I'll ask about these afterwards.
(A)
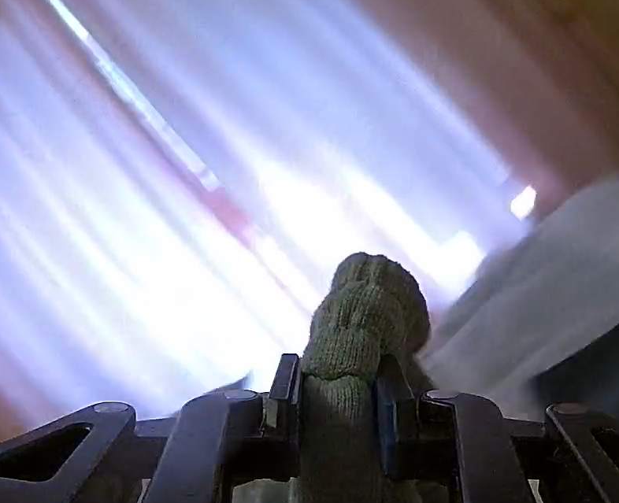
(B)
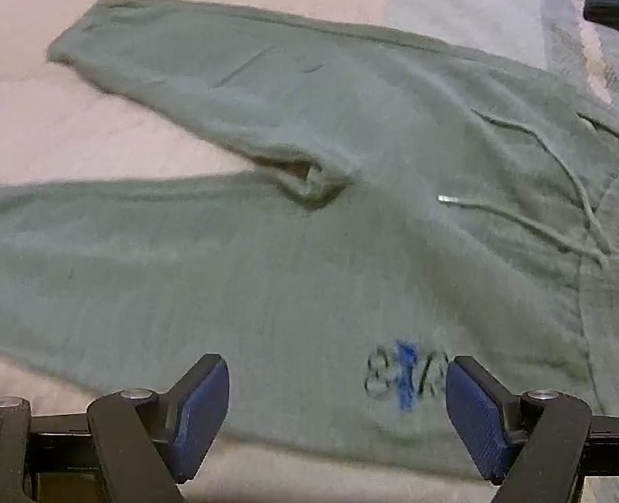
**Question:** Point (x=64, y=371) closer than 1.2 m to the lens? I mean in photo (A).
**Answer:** no

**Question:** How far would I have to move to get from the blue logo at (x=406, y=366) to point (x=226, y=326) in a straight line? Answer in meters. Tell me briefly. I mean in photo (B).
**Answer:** The 3D distance between the blue logo at (x=406, y=366) and point (x=226, y=326) comes to 0.15 m.

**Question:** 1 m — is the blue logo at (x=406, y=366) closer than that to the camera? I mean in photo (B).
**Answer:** yes

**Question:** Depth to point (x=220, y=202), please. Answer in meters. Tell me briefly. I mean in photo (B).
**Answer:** Measured from the camera, point (x=220, y=202) is 0.54 m away.

